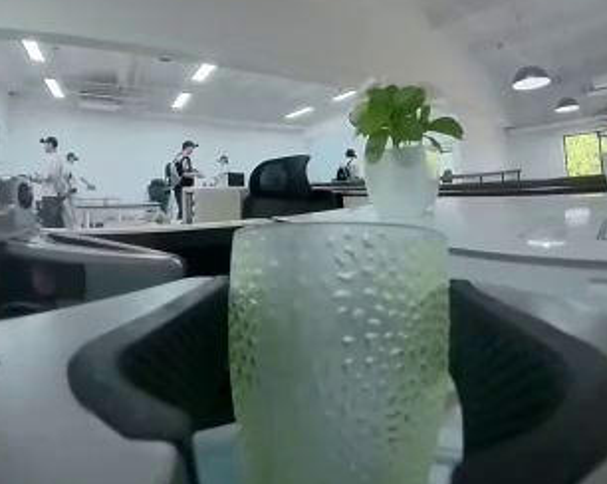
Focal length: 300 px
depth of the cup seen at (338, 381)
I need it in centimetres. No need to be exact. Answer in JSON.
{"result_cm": 8}

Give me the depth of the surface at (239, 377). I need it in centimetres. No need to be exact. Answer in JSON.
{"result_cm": 9}

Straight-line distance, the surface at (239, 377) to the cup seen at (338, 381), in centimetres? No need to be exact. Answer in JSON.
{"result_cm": 3}

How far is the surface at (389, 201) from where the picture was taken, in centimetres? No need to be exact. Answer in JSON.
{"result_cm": 28}

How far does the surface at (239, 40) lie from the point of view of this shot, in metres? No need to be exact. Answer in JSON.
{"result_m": 2.43}

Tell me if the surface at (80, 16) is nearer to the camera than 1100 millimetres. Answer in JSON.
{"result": false}

